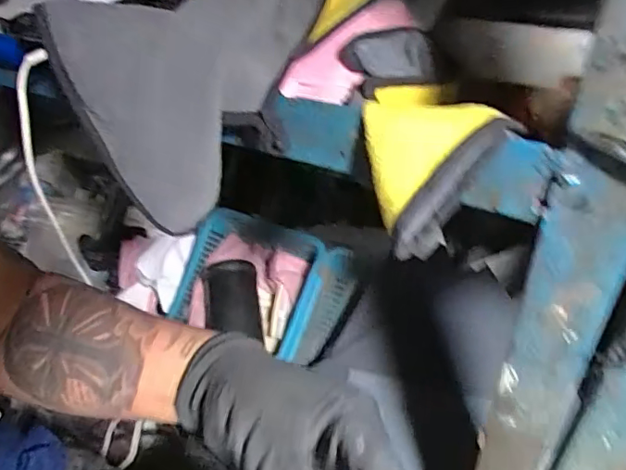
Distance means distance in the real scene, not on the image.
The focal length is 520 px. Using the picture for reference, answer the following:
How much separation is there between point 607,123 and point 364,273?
0.545 metres

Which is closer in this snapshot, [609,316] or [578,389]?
[609,316]

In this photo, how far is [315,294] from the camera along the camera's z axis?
78.9 cm

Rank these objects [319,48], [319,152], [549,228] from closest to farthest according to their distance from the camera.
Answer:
[549,228] → [319,152] → [319,48]

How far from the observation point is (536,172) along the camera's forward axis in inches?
10.40

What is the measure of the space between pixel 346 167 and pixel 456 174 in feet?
0.259

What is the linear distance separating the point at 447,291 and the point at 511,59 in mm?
373

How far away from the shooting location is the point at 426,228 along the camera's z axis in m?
0.295

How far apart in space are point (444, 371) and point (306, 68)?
487 mm

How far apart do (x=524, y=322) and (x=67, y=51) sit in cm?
35.4

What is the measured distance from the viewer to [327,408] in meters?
0.254

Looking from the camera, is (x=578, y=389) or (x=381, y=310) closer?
(x=578, y=389)

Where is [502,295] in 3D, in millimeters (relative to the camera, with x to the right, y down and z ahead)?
(241, 77, 669)

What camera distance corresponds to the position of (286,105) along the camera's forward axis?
1.037ft

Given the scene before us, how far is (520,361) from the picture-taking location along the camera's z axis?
0.353 m

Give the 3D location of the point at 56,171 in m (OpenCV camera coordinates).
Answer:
(-0.507, -0.126, 1.035)

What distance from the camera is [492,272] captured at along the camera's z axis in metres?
0.672

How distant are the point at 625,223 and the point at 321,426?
0.587 ft

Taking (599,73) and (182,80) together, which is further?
(182,80)

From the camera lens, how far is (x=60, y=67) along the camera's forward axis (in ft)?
1.172

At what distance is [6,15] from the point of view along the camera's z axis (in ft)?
1.617

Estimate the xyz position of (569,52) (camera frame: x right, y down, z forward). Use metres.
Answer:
(0.189, -0.134, 0.387)

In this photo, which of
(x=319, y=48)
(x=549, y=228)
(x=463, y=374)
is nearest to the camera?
(x=549, y=228)
